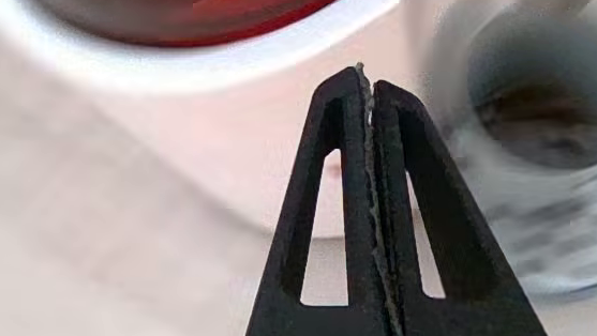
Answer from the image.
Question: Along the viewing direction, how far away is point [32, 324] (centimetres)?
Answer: About 47.0 centimetres.

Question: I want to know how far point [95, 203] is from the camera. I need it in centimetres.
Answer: About 48.9 centimetres.

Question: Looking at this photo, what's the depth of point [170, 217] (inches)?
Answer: About 18.6 inches.

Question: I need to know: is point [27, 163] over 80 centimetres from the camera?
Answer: No.

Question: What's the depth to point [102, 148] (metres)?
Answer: About 0.503 metres.

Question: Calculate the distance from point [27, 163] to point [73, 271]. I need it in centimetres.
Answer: About 9.5 centimetres.

